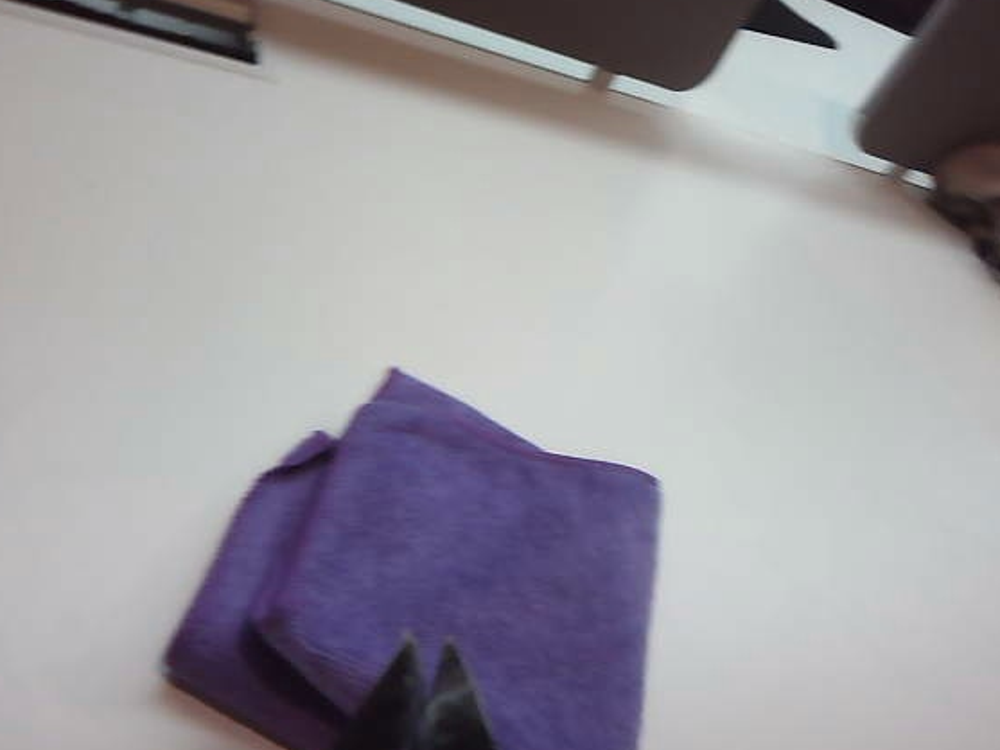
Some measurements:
Ignoring sideways offset, the cloth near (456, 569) is ahead of the fingertips along the gripper's pointing direction by 16.4 cm.
